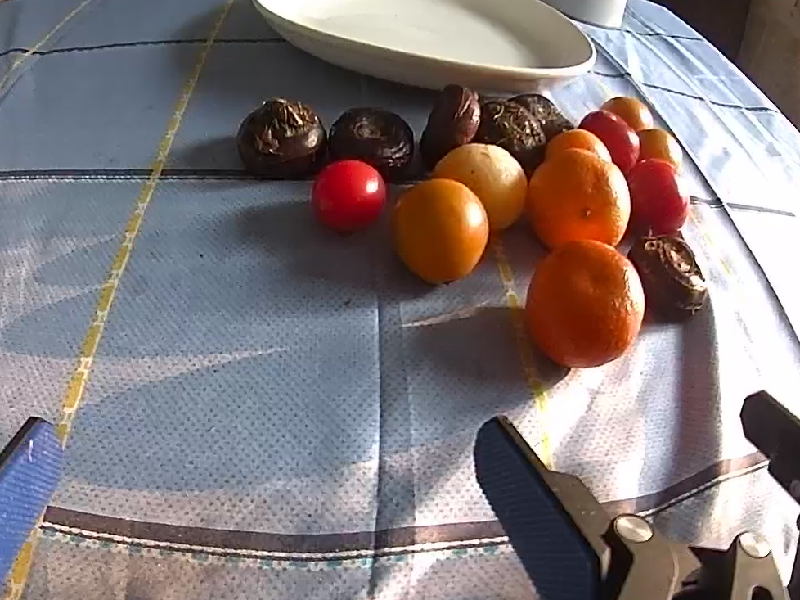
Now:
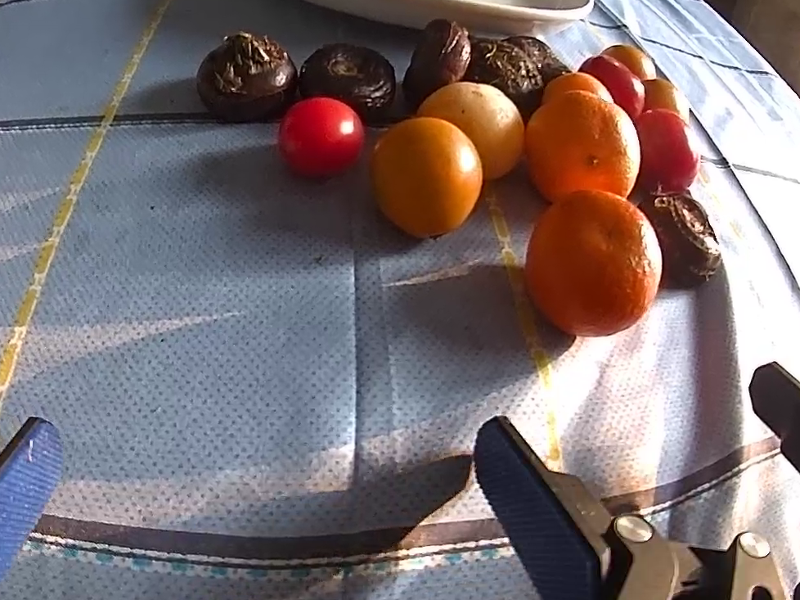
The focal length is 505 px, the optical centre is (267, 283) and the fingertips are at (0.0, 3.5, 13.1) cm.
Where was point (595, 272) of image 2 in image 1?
[584, 312]
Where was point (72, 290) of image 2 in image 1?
[132, 326]
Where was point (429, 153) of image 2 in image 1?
[442, 211]
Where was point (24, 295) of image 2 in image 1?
[89, 330]
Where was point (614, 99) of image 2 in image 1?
[609, 153]
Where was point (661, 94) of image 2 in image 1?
[655, 144]
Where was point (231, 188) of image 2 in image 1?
[271, 240]
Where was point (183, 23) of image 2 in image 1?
[219, 81]
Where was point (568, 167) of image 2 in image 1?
[564, 219]
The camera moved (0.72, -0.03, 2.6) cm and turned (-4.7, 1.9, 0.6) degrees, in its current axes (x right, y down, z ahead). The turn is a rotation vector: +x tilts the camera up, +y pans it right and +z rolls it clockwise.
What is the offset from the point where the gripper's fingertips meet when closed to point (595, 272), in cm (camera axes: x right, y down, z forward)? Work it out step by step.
Match in image 1: (584, 312)
Lens distortion: significant, but it mostly cancels in the depth
Without the rotation = (584, 312) rotated by (4.7, -1.9, -0.6) degrees = (561, 267)
Shift in x = 561 - 595 = -34 px
Pixels from centre = 561 - 267 = 294 px
Depth = (focal length · move right - pixels from centre · move ahead) / shift = (505 · 0.72 - 294 · 2.6) / (-34) = (363.6 - 764.4) / (-34) = -400.8 / (-34) = 11.8 cm
Right of the camera ≈ 9.1 cm
Down from the camera ≈ -0.3 cm
Offset = (right, down, depth) - fingertips = (9.1, -0.3, 11.8) - (0.0, 3.5, 13.1) = (9.1, -3.8, -1.3) cm
Between the fingers? no
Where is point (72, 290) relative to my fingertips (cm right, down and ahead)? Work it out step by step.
Match in image 1: (132, 326)
Lens distortion: too large to triangulate
Depth ≈ 15.1 cm
Right of the camera ≈ -6.1 cm
Down from the camera ≈ 0.2 cm
Offset = (right, down, depth) - fingertips = (-6.1, 0.2, 15.1) - (0.0, 3.5, 13.1) = (-6.1, -3.3, 2.0) cm
Between the fingers? no
